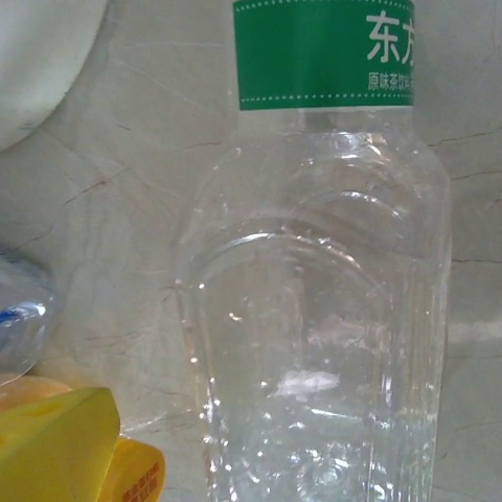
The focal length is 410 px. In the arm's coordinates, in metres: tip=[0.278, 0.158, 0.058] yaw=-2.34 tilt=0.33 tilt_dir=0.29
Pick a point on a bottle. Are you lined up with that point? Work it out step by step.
Bottle: pixel (314, 240)
Spot straight below the gripper: (356, 324)
Offset right in the picture ~ -0.014 m
Offset up in the picture ~ 0.026 m
Picture right, in the arm's axes = (cos(yaw), sin(yaw)) = (cos(-2.34), sin(-2.34)) = (-0.696, -0.718)
Picture up, in the arm's axes = (-sin(yaw), cos(yaw)) = (0.718, -0.696)
Move = offset right * picture right + offset up * picture up = -0.014 * (-0.696, -0.718) + 0.026 * (0.718, -0.696) = (0.028, -0.008) m
Target = tip + move = (0.278, 0.158) + (0.028, -0.008) = (0.306, 0.150) m
Distance to move = sqrt(0.028**2 + (-0.008)**2) = 0.029 m
Lined up (within 0.02 m)? 0.029 >= 0.02, so no
